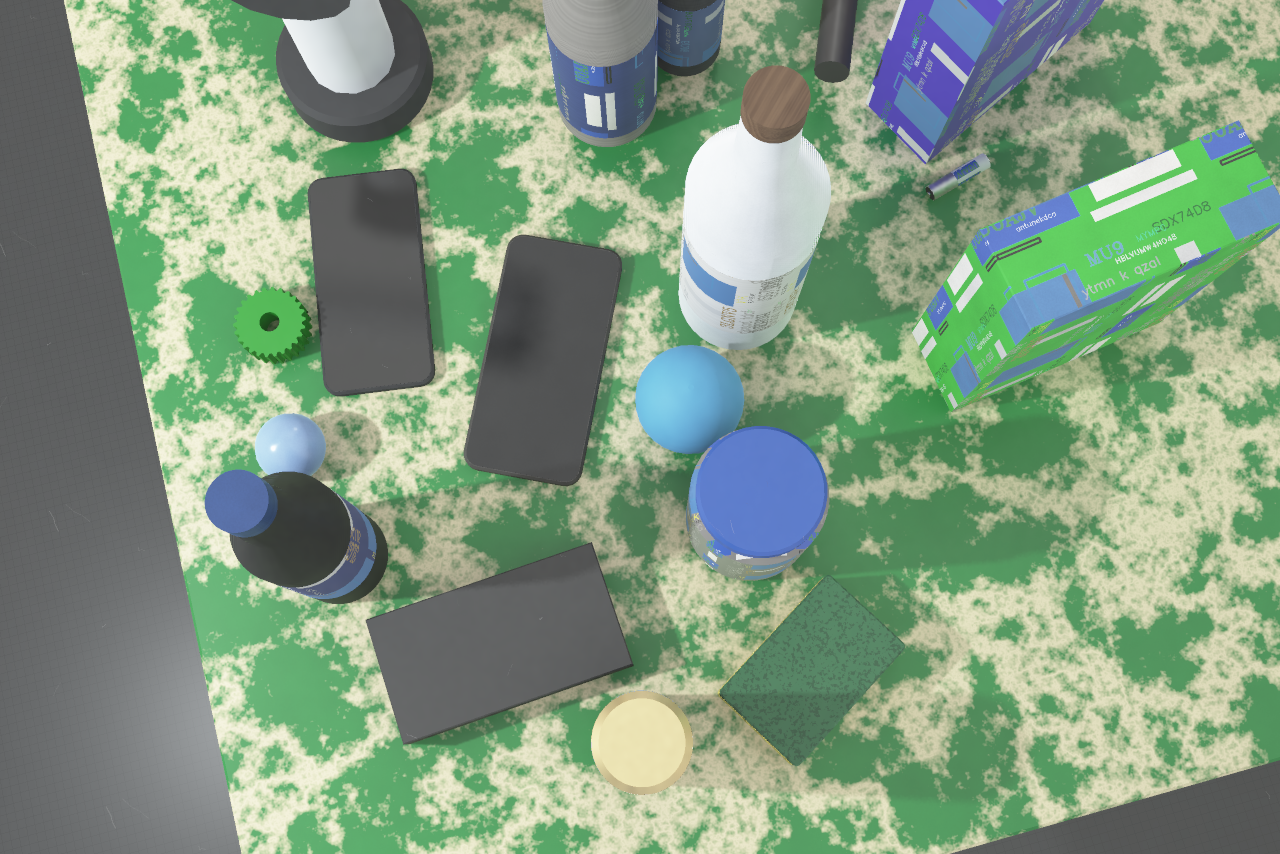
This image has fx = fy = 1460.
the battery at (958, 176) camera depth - 943 mm
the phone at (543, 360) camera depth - 923 mm
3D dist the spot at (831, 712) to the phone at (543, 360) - 281 mm
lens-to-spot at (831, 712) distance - 856 mm
